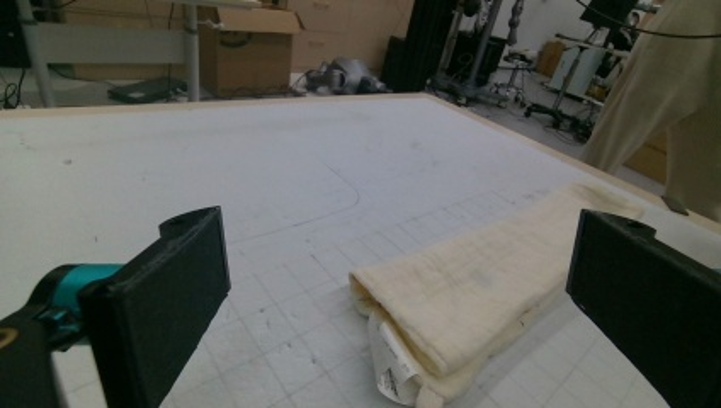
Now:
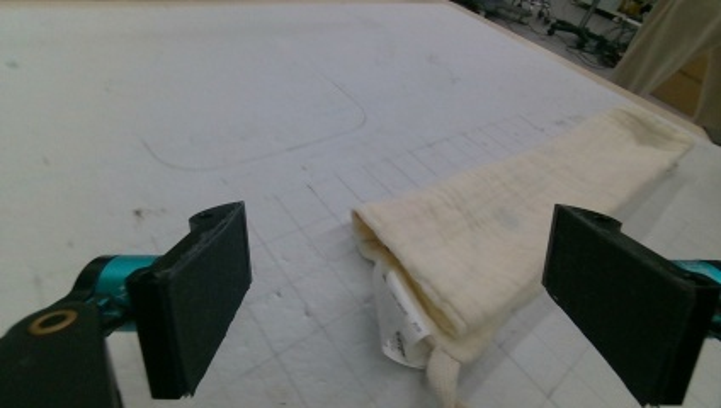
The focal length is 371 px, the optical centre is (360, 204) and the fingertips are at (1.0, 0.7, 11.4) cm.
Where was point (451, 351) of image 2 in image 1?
[436, 388]
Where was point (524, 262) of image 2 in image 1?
[496, 314]
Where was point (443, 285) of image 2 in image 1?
[427, 332]
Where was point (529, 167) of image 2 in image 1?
[500, 234]
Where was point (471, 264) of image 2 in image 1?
[451, 316]
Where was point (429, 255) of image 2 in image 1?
[415, 309]
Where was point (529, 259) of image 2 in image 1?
[501, 311]
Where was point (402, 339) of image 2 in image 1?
[394, 379]
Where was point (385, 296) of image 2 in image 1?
[378, 342]
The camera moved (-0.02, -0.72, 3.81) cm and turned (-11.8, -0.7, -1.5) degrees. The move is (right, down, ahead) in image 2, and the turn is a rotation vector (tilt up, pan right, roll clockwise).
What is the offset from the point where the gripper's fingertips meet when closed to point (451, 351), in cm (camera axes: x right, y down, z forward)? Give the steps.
Same point in image 1: (436, 388)
Lens distortion: small
With the camera's turn undone = (436, 388) rotated by (11.8, 0.7, 1.5) degrees = (431, 303)
Disparity in y = 303 − 351 = -48 px
Pixels from centre = 303 − 204 = 99 px
Depth = (focal length × move down − pixels from centre × move ahead) ÷ disparity = (371 × (-0.72) − 99 × 3.81) ÷ (-48) = (-267.12 − 377.19) ÷ (-48) = -644.31 ÷ (-48) = 13.4 cm
Right of the camera = (x − centre x) × depth ÷ focal length = (451 − 360) × 13.4 ÷ 371 = 3.3 cm
Down from the camera = (y − centre y) × depth ÷ focal length = (351 − 204) × 13.4 ÷ 371 = 5.3 cm
From the fingertips = (right, down, depth) − fingertips = (3.3, 5.3, 13.4) − (1.0, 0.7, 11.4) = (2.3, 4.6, 2.0) cm
Between the fingers? no
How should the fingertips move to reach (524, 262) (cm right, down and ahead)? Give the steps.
Same point in image 1: (496, 314)
Lens distortion: small
With the camera's turn undone = (496, 314) rotated by (11.8, 0.7, 1.5) degrees = (494, 238)
Disparity in x = 494 − 524 = -30 px
Pixels from centre = 494 − 360 = 134 px
Depth = (focal length × move right − pixels from centre × move ahead) ÷ disparity = (371 × (-0.02) − 134 × 3.81) ÷ (-30) = (-7.42 − 510.54) ÷ (-30) = -517.96 ÷ (-30) = 17.3 cm
Right of the camera = (x − centre x) × depth ÷ focal length = (524 − 360) × 17.3 ÷ 371 = 7.6 cm
Down from the camera = (y − centre y) × depth ÷ focal length = (262 − 204) × 17.3 ÷ 371 = 2.7 cm
From the fingertips = (right, down, depth) − fingertips = (7.6, 2.7, 17.3) − (1.0, 0.7, 11.4) = (6.6, 2.0, 5.9) cm
Between the fingers? no
